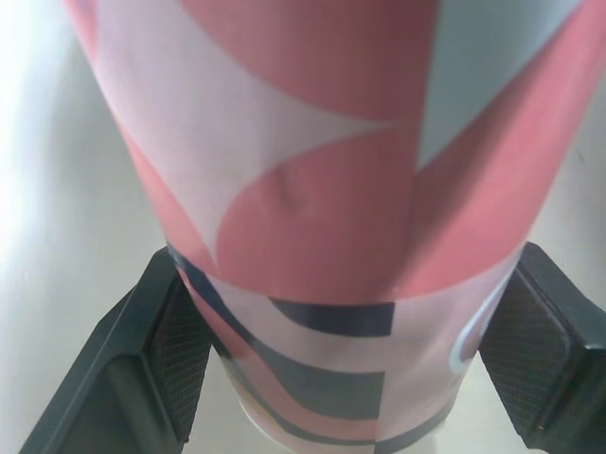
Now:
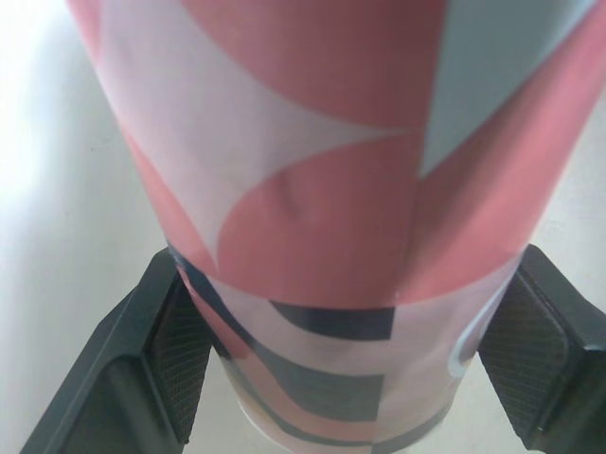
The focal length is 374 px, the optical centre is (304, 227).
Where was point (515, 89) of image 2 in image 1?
moved
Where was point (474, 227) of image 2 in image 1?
moved
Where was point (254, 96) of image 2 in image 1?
moved
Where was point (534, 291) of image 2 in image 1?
on the gripper
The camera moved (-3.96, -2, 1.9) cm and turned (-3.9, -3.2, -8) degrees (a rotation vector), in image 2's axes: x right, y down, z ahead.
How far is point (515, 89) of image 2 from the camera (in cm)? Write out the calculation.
In image 1: it moved, so can't triangulate
Depth by eye ≈ 4.3 cm
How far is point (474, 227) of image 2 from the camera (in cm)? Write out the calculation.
In image 1: it moved, so can't triangulate
Depth by eye ≈ 5.3 cm
